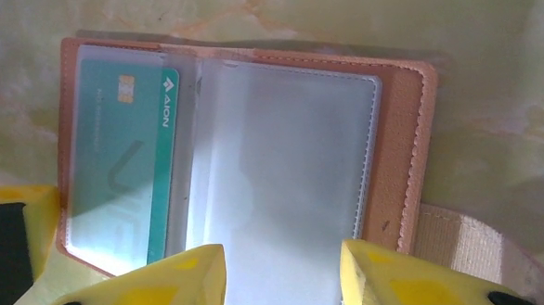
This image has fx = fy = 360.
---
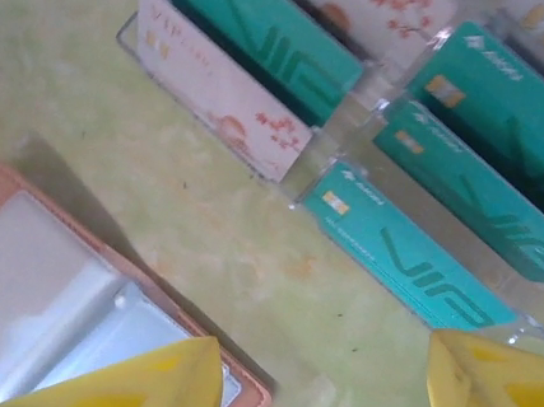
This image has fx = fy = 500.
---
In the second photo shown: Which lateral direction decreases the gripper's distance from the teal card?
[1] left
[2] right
2

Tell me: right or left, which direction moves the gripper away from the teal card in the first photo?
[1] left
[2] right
2

